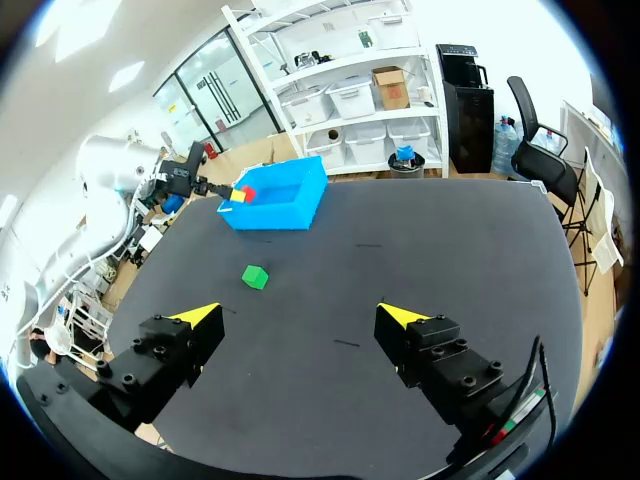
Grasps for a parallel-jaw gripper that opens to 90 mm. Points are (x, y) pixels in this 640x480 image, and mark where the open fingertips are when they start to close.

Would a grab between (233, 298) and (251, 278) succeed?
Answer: No

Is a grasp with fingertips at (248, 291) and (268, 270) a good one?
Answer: Yes

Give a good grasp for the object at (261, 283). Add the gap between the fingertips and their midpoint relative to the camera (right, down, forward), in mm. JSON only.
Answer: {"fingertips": [[242, 287], [274, 271]], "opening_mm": 69, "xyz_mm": [-90, 83, 367]}

